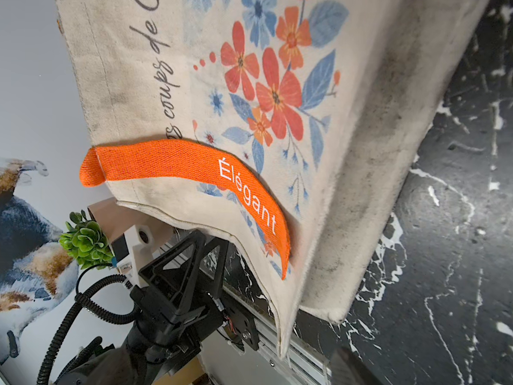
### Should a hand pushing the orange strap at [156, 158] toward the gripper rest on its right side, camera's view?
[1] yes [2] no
2

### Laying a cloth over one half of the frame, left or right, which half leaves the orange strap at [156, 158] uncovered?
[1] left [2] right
2

